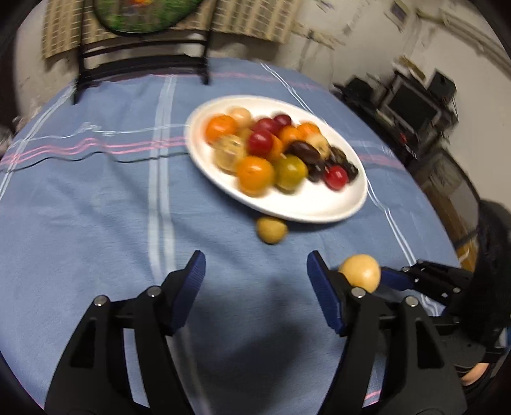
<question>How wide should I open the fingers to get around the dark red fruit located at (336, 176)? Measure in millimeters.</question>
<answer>31 mm</answer>
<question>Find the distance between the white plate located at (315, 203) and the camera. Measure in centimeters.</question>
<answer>22.9 cm</answer>
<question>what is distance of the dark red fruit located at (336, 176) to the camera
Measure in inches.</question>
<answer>9.4 in</answer>
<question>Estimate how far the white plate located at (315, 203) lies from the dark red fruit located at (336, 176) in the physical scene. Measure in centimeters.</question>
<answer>5.0 cm</answer>
